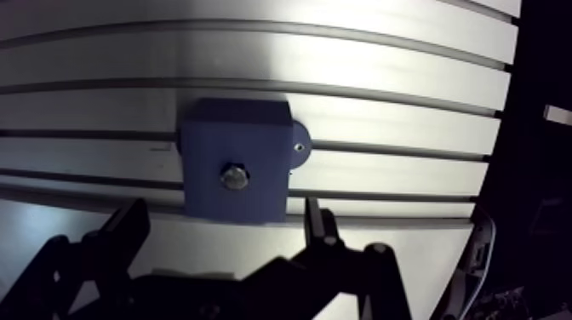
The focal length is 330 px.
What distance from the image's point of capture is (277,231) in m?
0.317

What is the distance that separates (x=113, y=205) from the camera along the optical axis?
1.007 feet

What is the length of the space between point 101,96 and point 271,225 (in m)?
0.204

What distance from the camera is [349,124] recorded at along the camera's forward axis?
28.1 centimetres

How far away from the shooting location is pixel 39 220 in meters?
0.306

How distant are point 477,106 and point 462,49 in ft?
0.209

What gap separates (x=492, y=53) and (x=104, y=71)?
1.190 feet

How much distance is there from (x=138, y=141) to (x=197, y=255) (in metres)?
0.132

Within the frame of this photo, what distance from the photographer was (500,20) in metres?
0.238

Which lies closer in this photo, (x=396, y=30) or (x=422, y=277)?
(x=396, y=30)

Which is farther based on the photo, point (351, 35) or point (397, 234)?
point (397, 234)

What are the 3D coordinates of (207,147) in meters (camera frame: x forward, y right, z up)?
(0.212, -0.050, 0.014)

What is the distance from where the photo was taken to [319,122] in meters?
0.280

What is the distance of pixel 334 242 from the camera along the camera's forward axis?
12.2 centimetres

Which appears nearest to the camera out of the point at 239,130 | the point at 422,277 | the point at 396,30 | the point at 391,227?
the point at 239,130

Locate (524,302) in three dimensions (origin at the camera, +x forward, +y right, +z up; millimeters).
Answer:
(1651, 1671, -924)

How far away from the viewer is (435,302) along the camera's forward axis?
37.3 centimetres
